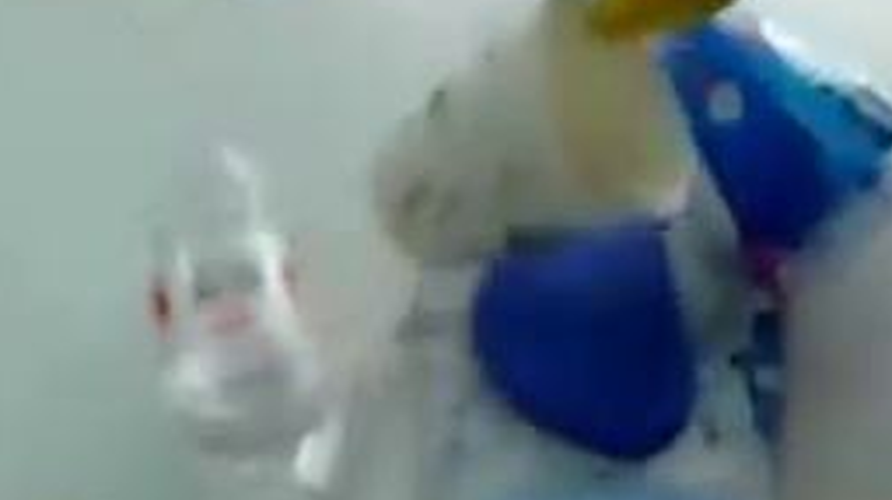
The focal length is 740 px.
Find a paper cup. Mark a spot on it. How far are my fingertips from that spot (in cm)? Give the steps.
Where the fingertips would meet: at (437, 498), depth: about 12.4 cm
Paper cup: at (557, 134), depth: about 18.1 cm
Ahead = object depth - fingertip depth = 18.1 - 12.4 = 5.7 cm
Right of the fingertips: about 2.9 cm
Down from the fingertips: about -7.0 cm
Total distance = sqrt(ahead^2 + right^2 + down^2) = sqrt(5.7^2 + 2.9^2 + (-7.0)^2) = 9.5 cm
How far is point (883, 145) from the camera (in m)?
0.26
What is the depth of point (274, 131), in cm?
38.9
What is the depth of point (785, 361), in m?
0.25
